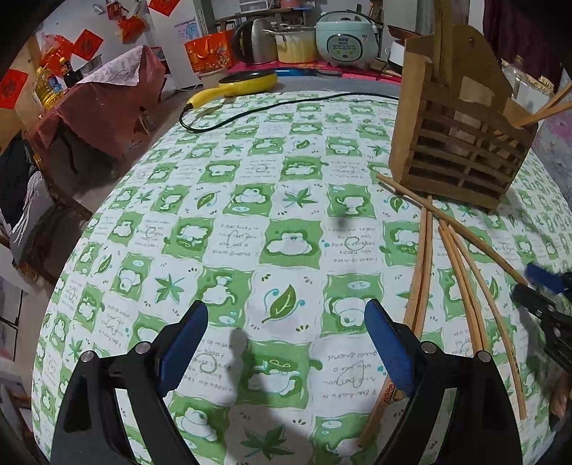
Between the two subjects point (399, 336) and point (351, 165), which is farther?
point (351, 165)

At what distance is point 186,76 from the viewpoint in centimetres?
165.5

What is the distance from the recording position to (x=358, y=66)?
0.54 meters

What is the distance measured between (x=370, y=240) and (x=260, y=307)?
0.10 metres

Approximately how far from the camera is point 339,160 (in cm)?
22.9

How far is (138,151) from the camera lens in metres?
1.25

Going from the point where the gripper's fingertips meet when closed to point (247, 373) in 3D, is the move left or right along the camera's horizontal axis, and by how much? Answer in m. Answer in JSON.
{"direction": "left", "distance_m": 0.024}

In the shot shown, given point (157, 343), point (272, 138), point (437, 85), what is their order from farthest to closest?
1. point (272, 138)
2. point (437, 85)
3. point (157, 343)

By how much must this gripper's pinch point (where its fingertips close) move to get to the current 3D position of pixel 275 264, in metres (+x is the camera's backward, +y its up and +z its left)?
(-0.030, 0.020, 0.009)

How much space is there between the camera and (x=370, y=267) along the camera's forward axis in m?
0.15

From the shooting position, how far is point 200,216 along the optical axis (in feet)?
0.63

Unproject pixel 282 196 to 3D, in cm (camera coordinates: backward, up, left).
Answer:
(-20.0, 4.4, 0.4)

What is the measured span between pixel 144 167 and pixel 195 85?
91.56 inches

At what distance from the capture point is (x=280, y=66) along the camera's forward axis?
60.6 centimetres

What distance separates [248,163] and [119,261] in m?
0.18

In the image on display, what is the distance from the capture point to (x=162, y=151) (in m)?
0.29

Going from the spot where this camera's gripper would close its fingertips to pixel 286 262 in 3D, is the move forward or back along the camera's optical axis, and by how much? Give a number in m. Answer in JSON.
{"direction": "forward", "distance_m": 0.030}

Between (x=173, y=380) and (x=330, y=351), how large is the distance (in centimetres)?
9.3

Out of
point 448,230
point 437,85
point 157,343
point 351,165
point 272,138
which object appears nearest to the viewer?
point 157,343

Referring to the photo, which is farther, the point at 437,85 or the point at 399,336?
the point at 437,85

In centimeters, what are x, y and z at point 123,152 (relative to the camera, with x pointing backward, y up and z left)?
(-110.9, 63.5, 113.2)

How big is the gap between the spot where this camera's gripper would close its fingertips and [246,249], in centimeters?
5.8

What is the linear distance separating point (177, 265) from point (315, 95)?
41.3 centimetres

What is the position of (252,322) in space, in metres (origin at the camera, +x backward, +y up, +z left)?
(-0.136, -0.051, 0.023)

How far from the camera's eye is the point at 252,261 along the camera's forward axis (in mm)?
163

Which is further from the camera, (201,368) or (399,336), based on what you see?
(201,368)

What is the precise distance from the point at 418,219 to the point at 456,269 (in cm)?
6.0
